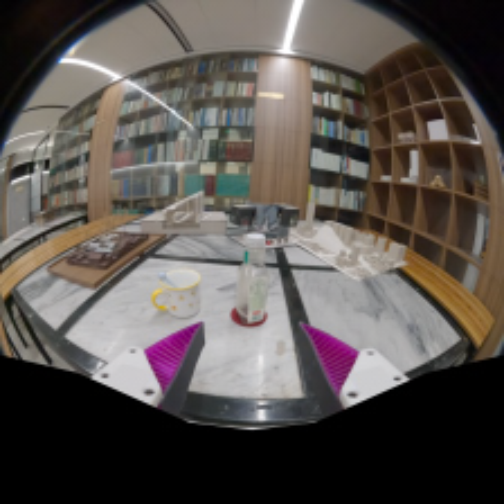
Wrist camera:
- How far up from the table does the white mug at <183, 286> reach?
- 91 mm
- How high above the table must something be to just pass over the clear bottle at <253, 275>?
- 202 mm
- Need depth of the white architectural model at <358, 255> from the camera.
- 812 mm
